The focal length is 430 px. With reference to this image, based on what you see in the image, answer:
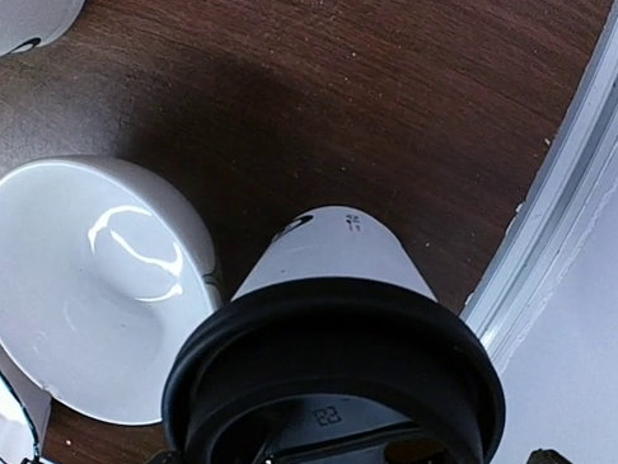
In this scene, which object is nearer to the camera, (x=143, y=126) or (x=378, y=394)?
(x=378, y=394)

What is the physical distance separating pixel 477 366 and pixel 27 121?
0.756 ft

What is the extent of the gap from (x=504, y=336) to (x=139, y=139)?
8.53 inches

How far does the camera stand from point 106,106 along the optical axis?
185mm

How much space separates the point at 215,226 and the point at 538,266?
0.164 metres

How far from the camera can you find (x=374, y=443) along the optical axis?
8.1 cm

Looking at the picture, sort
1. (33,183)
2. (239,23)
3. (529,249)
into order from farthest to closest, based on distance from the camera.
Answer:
(529,249) → (239,23) → (33,183)

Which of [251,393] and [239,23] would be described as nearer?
[251,393]

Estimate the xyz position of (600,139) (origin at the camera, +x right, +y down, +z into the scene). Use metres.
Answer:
(0.144, -0.049, 0.178)

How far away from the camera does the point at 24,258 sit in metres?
0.167

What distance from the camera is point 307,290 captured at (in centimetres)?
8.9

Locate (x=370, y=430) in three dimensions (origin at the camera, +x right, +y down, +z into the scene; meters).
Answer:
(0.012, 0.041, 0.082)

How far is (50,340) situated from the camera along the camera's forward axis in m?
0.176

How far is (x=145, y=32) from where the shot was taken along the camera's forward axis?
17.2cm

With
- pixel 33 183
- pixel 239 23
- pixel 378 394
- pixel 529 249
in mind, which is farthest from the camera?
pixel 529 249

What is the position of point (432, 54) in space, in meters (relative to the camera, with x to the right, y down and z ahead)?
(0.051, -0.076, 0.166)

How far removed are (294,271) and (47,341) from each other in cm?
14.3

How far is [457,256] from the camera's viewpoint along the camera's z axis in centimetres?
19.7

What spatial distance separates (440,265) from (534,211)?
2.12 inches

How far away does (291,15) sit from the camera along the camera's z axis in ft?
0.545

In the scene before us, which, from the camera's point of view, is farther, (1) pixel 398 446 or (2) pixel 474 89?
(2) pixel 474 89

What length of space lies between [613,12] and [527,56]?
0.054 m

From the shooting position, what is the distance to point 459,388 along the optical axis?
8.5 cm
